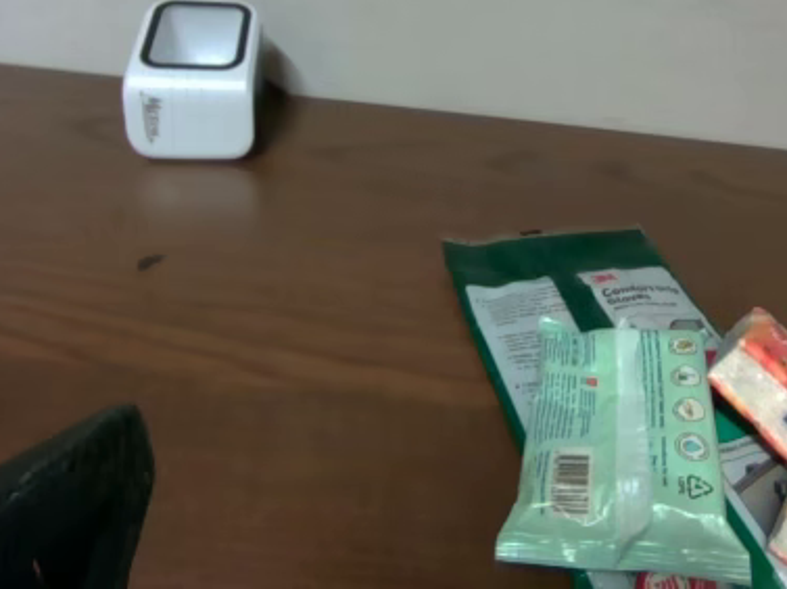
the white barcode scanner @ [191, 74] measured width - 0.091m
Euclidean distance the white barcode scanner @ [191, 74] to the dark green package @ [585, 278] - 0.307m
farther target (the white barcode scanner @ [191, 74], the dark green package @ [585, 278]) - the white barcode scanner
